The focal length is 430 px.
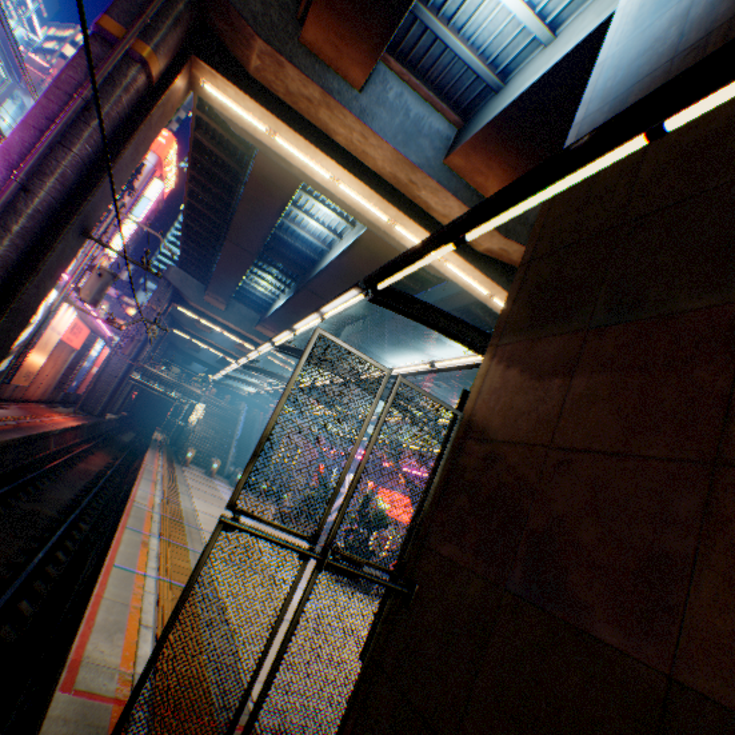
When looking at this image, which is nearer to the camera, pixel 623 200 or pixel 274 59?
pixel 623 200

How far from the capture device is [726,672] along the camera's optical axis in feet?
8.75

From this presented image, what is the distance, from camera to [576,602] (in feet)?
11.8

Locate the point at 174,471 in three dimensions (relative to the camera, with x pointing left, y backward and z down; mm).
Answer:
(11645, -25188, 6266)

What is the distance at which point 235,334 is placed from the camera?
43262 mm

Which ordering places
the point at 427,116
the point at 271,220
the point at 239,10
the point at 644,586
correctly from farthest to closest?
the point at 271,220 > the point at 427,116 > the point at 239,10 > the point at 644,586

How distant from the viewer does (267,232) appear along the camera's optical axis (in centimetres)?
2335

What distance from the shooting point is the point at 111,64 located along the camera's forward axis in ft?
33.7

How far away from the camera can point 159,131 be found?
12760 mm

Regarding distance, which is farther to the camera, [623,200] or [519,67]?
[519,67]

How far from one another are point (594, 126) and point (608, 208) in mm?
2348

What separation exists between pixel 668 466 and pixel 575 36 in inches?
417

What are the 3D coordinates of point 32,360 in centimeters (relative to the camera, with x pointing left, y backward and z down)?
(1563, -1942, -31)

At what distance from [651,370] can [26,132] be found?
13092 millimetres

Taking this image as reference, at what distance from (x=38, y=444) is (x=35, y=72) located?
41.0 metres

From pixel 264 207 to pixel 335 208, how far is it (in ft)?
11.5

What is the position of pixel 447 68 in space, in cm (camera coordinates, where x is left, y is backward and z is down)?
(-234, -1281, -879)

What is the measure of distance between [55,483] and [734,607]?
66.8 feet

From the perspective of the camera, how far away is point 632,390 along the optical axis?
4170 mm

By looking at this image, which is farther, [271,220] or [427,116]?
[271,220]

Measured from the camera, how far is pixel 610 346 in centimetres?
466

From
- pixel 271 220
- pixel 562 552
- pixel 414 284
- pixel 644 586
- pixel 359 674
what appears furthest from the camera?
pixel 414 284

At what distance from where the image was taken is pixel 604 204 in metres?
5.94
